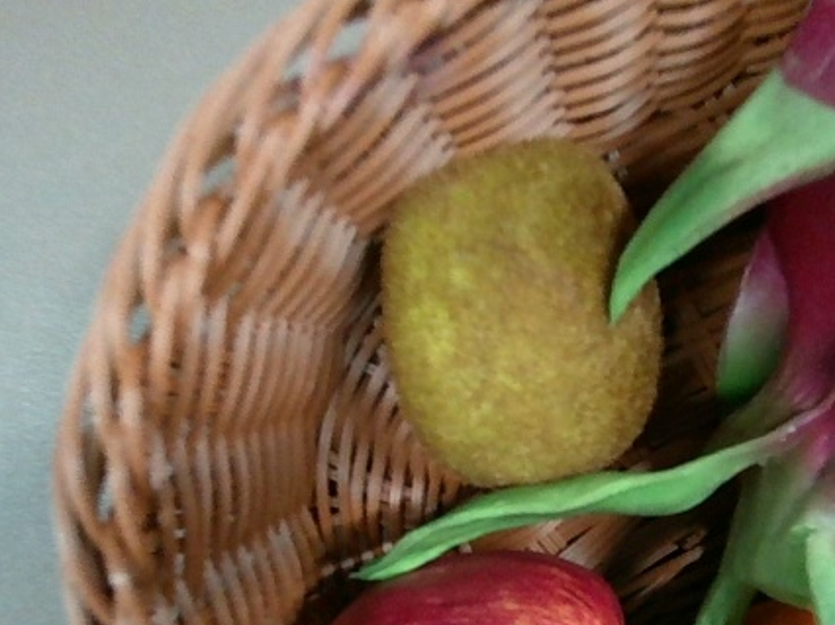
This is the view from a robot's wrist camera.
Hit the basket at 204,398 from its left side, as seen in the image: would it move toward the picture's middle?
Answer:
yes
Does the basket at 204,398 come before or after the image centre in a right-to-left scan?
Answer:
after
